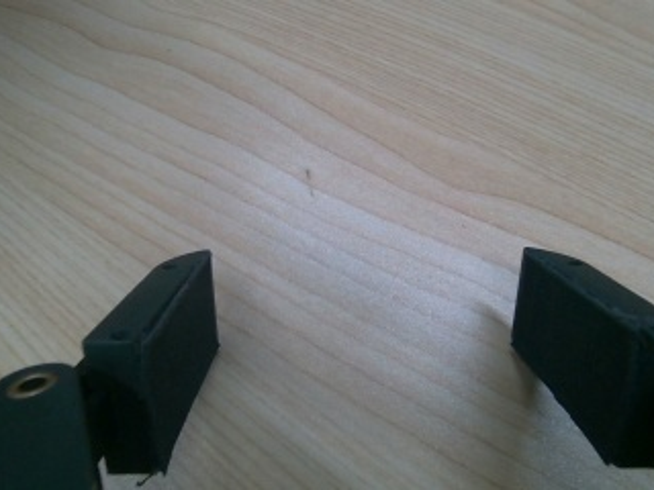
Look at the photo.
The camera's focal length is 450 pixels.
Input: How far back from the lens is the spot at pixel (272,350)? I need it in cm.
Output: About 10.3 cm
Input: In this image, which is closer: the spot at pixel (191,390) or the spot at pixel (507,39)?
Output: The spot at pixel (191,390)
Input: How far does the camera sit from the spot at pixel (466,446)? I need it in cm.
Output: About 9.2 cm
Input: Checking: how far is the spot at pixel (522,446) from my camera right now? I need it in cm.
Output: About 9.2 cm
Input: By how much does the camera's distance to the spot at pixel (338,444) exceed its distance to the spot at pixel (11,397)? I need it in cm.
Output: About 3.8 cm
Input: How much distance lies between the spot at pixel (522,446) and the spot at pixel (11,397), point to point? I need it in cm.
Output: About 9.1 cm
